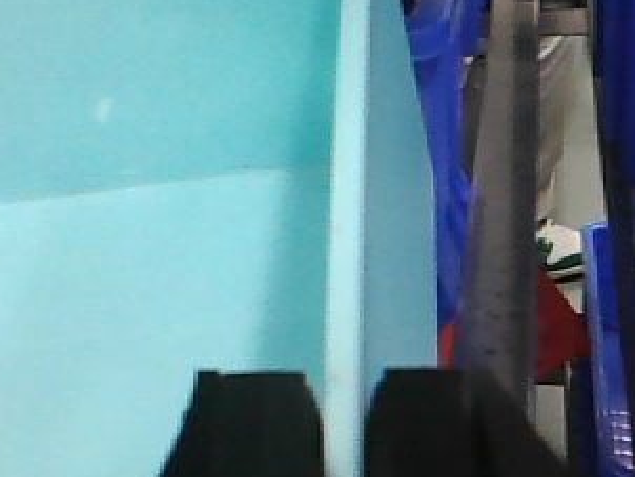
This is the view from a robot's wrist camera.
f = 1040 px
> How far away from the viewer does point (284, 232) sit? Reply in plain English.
Approximately 24.6 centimeters.
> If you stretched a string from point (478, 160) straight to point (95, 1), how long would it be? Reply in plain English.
Best guess: 44.7 centimeters.
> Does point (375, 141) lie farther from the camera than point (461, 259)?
no
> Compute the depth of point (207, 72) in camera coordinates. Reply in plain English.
Approximately 25.3 centimeters.
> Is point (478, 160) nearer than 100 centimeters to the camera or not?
yes
